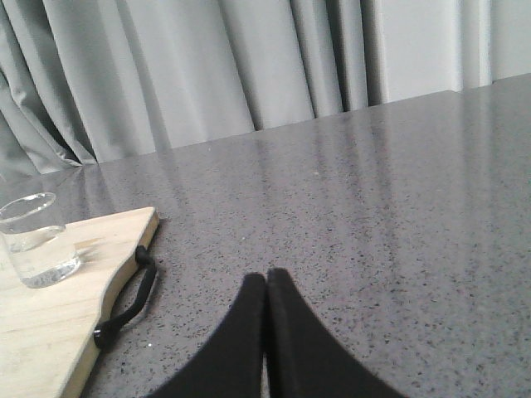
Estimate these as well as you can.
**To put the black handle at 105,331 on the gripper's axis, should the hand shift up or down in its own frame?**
down

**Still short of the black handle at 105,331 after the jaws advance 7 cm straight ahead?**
yes

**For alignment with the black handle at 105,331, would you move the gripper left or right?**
left

